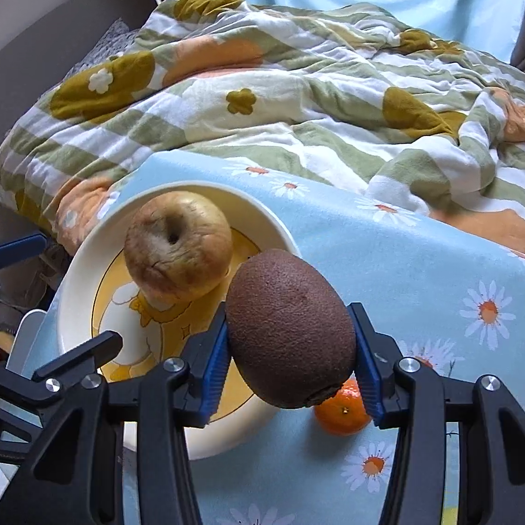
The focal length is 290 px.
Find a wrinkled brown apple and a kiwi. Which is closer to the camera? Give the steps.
Wrinkled brown apple: pixel (178, 249), depth ~ 15.5 cm
Kiwi: pixel (291, 331), depth ~ 9.0 cm
Comparison: 9.0 < 15.5
Closer to the camera: kiwi
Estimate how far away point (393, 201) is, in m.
0.366
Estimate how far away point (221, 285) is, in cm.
20.1
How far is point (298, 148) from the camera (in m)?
0.486
